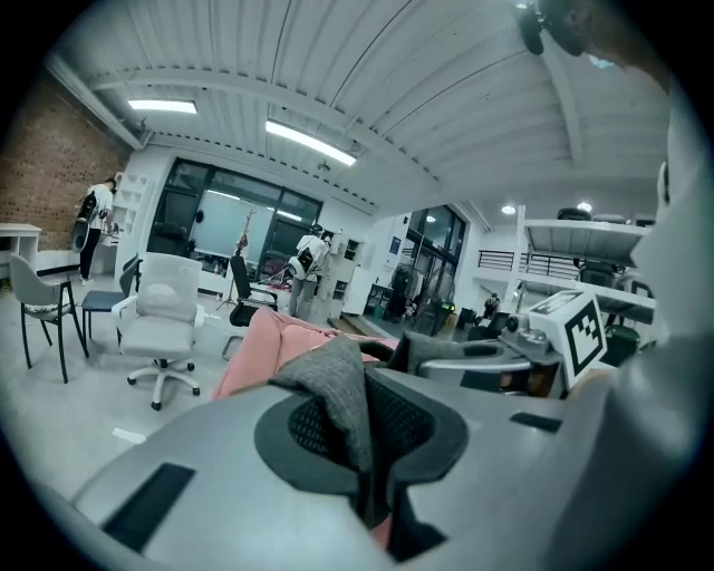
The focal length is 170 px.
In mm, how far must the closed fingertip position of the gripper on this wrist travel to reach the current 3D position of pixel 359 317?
3805

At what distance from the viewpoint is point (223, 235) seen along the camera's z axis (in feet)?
9.730

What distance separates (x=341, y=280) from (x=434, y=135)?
290.4 cm

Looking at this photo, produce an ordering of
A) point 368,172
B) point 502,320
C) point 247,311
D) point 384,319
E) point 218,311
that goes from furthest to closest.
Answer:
1. point 384,319
2. point 368,172
3. point 218,311
4. point 247,311
5. point 502,320

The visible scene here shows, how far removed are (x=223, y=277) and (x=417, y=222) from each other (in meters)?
5.635

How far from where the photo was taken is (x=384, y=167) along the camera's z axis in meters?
2.406

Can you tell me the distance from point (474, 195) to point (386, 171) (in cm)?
143.8

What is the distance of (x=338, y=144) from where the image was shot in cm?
207.8

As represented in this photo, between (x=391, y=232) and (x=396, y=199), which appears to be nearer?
(x=396, y=199)

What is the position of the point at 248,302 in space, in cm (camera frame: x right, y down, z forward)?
(-94.0, 15.8, 132.2)

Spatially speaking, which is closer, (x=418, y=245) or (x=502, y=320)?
(x=502, y=320)

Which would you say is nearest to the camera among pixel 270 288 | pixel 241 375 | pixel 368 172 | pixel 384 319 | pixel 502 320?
pixel 241 375

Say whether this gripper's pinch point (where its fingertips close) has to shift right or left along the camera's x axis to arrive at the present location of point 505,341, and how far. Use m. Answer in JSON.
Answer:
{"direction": "right", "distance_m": 0.168}

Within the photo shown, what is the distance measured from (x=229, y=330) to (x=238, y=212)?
260.4 centimetres

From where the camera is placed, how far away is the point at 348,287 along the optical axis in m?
3.590

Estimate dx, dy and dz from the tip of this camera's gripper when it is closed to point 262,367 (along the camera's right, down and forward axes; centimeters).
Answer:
(-33.4, 23.6, 40.1)

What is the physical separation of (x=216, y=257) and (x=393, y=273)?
4.341 metres

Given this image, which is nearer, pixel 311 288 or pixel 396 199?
pixel 311 288

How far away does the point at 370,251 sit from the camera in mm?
4212

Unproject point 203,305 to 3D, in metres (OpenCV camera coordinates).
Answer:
(-2.594, 0.346, 2.284)

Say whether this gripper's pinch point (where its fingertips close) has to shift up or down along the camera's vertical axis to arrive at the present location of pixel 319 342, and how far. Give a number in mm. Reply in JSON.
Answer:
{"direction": "down", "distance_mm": 175}

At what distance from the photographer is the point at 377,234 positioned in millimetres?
4237

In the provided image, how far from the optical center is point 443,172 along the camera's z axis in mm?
2060

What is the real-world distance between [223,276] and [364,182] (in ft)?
11.523

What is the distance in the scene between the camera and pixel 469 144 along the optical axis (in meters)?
1.394

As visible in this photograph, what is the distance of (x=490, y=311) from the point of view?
483.0cm

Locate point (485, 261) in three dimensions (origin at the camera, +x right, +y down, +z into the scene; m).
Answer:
(5.694, -1.023, 6.292)
